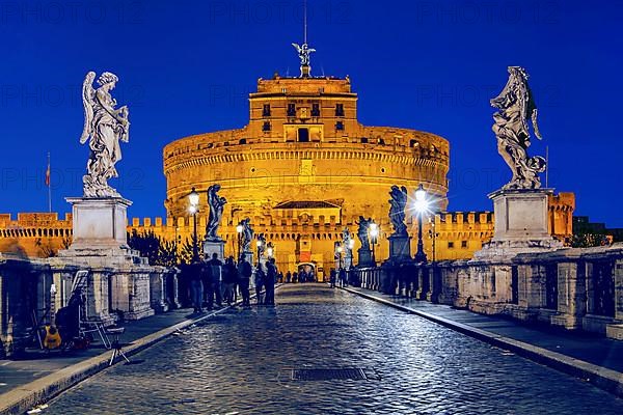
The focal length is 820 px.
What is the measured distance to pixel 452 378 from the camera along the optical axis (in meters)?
7.56

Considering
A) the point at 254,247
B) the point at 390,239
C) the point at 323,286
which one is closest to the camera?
the point at 390,239

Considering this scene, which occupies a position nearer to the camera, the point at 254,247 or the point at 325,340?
the point at 325,340

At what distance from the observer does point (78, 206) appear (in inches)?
556

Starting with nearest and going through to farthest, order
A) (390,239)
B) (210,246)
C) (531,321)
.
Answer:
(531,321), (210,246), (390,239)

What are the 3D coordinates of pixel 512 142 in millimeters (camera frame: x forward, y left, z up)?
(14430, -3522, 1138)

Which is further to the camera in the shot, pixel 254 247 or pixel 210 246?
pixel 254 247

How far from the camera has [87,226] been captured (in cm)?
1415

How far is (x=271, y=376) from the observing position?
786 centimetres

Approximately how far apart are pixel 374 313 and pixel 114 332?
9319 millimetres

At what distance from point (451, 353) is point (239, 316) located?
8.30 m

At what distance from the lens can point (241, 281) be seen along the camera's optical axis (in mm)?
21516

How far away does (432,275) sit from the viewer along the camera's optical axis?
20.8 meters

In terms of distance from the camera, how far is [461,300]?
56.5 feet

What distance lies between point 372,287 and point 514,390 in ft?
100

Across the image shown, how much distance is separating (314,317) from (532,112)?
5.88 meters

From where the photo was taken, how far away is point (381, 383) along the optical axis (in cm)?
734

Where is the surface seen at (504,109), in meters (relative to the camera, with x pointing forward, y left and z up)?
(14.64, -3.43, 1.75)

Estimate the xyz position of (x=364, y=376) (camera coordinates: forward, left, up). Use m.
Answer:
(7.79, -0.51, -1.60)

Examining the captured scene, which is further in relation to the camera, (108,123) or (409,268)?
(409,268)

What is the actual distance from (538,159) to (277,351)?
6.55 m

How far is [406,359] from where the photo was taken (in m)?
9.03

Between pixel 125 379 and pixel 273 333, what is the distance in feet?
16.8
